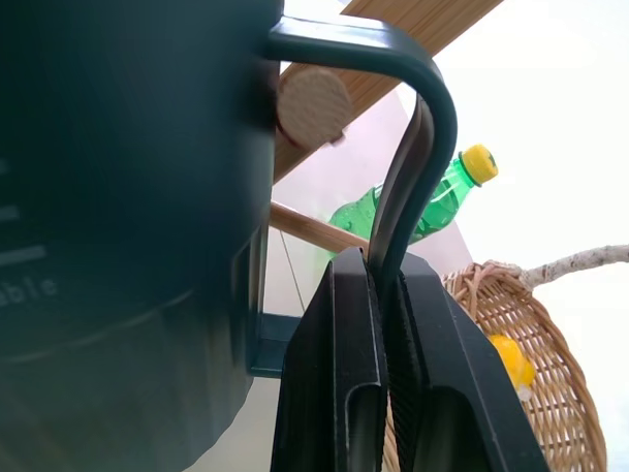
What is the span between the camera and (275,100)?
0.228ft

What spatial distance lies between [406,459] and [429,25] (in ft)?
0.336

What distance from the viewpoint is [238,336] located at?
0.306 ft

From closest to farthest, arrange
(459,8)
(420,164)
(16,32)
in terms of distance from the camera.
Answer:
(16,32) → (420,164) → (459,8)

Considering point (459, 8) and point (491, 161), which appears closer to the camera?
point (459, 8)

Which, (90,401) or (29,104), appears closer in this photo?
(29,104)

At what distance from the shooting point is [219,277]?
0.077 metres

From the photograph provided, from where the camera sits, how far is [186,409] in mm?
91

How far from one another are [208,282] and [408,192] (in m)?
0.039

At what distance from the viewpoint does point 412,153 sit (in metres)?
0.067

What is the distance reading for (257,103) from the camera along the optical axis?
0.217ft

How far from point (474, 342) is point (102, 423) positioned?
73mm

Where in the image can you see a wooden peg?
[312, 103]

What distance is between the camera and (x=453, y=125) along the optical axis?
2.40 inches

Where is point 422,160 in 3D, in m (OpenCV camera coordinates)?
(0.017, -0.012, 0.064)

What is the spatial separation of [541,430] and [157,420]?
1.044 feet

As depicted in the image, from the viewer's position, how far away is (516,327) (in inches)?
14.24

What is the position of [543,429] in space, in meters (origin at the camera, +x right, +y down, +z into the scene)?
(0.173, 0.146, 0.307)
